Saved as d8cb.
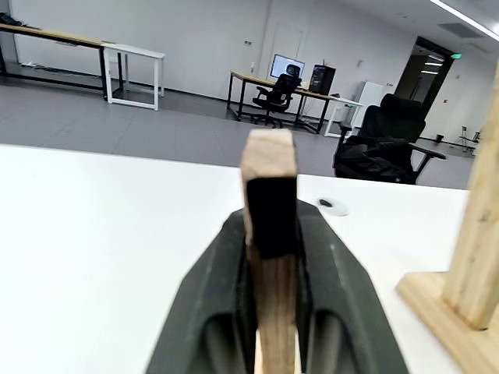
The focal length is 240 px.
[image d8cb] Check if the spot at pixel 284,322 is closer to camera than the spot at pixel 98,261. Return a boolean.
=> true
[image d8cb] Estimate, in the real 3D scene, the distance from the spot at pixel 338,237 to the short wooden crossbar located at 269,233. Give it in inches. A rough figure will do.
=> 1 inch
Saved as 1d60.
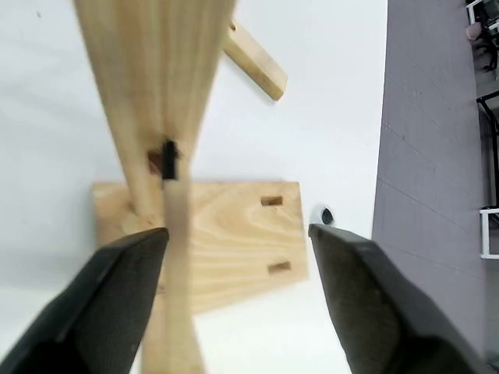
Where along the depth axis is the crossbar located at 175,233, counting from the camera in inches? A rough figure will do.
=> 4 inches
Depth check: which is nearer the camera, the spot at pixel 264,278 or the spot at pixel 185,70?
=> the spot at pixel 185,70
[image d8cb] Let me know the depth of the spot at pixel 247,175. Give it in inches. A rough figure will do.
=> 2 inches
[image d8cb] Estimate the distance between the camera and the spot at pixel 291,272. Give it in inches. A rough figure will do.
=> 3 inches
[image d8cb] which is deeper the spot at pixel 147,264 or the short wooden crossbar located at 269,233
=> the spot at pixel 147,264
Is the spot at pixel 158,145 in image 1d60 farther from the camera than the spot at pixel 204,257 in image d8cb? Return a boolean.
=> true
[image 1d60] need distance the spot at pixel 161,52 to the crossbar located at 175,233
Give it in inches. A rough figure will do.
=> 3 inches
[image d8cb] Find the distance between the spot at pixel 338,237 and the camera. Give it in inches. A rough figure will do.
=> 3 inches
